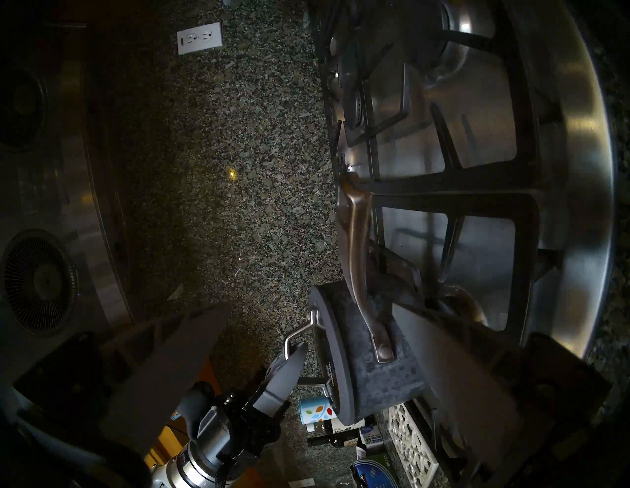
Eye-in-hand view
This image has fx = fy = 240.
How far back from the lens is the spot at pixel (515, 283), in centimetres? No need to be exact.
12 centimetres or so.
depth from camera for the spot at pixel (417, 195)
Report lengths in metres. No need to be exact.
That's 0.22 metres.
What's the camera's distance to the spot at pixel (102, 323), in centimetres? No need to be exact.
Roughly 53 centimetres from the viewpoint.
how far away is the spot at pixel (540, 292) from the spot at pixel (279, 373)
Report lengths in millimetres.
approx 223 millimetres
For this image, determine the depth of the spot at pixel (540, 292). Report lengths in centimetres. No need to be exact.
The camera is 11 centimetres from the spot at pixel (540, 292).
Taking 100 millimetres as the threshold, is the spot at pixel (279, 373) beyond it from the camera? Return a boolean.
true
